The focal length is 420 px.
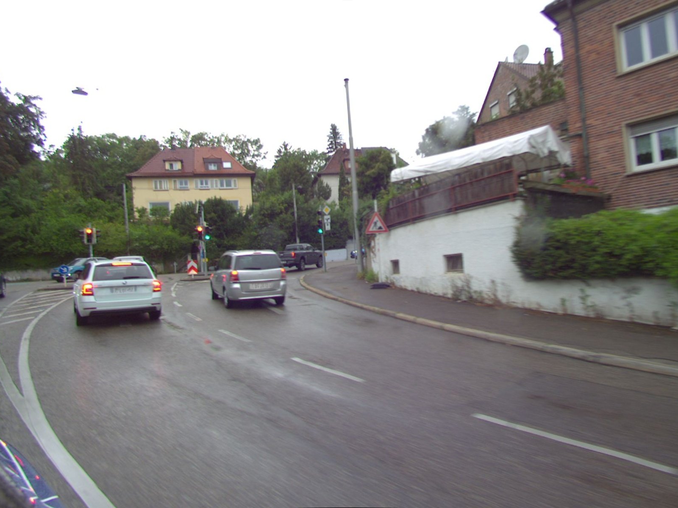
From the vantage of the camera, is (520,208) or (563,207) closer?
(520,208)

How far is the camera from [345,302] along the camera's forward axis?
1350cm

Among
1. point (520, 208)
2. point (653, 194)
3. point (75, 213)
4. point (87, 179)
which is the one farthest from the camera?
point (87, 179)

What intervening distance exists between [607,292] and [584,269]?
589 millimetres

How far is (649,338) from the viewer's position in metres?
6.99

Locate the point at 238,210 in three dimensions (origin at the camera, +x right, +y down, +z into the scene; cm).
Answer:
(-1361, -573, 5765)

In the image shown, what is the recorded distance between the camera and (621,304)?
7.77 m

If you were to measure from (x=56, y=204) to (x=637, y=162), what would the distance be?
50.2m

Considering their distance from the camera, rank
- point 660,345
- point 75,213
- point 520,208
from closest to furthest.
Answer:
1. point 660,345
2. point 520,208
3. point 75,213

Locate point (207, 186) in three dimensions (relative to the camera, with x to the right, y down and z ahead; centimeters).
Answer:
(-1743, -875, 5676)

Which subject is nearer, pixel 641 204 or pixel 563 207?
pixel 563 207

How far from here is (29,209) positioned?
44997 mm

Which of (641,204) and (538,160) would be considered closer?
(641,204)

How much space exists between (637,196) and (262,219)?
40692mm

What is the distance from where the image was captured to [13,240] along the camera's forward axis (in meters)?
40.4

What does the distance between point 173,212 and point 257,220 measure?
1359 centimetres

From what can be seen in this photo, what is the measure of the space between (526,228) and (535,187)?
1.04m

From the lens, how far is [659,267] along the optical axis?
7.01m

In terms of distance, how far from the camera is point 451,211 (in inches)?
437

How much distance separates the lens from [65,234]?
134 ft

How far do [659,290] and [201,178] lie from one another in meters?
55.5

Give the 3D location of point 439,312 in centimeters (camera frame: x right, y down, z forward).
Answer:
(253, 143, 1055)

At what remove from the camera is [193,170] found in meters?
57.8
